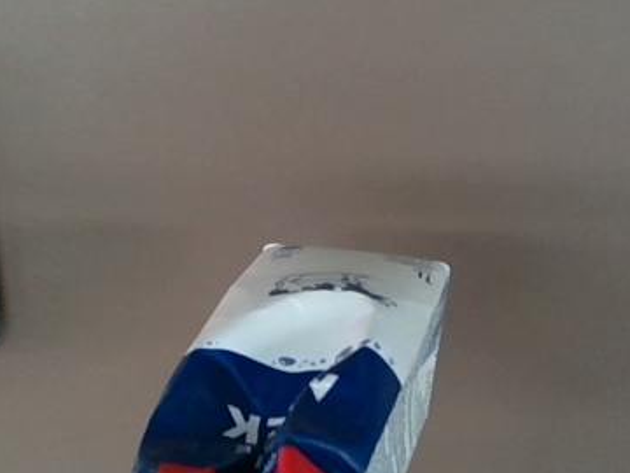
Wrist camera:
- Determine whether pixel (x=548, y=442) is positioned at a distance of less than 40 cm from the camera.
- no
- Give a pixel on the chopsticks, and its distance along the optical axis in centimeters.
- can't see any chopsticks
- What distance separates pixel (x=263, y=260) from the camera?
- 26.4 cm
- Camera-to-milk located at (x=300, y=417) range?
- 14.6 cm
